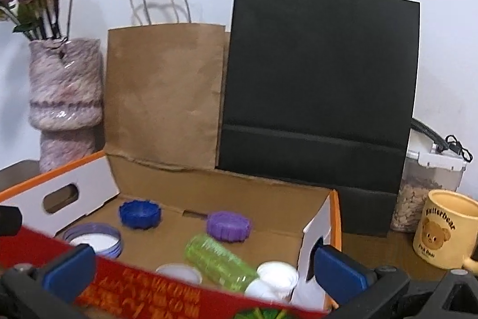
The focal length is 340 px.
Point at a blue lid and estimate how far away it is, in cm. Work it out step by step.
Position in the image: (136, 213)
Edge pixels: (119, 214), (161, 214)
Apparent span = 161 - 119 = 42 px
Actual span ~ 5.4 cm
Depth = focal length * actual span / apparent span = 340 * 5.4 / 42 = 43.7 cm
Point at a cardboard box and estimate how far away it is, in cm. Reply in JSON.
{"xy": [289, 215], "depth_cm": 41.7}
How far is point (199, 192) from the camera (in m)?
0.453
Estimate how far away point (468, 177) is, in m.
0.481
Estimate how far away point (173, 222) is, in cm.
44.1
